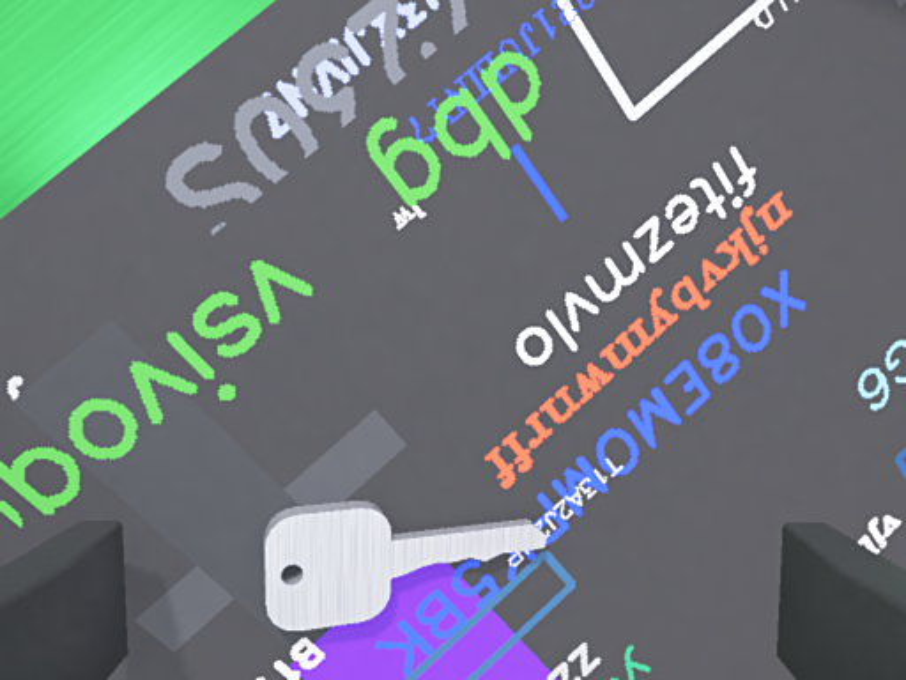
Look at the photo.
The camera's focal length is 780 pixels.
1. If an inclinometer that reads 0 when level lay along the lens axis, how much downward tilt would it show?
69 degrees
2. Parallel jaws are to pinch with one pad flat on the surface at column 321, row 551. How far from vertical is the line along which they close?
0 degrees
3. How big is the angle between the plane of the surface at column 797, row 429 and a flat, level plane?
0 degrees
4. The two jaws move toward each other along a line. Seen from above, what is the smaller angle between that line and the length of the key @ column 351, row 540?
1 degree
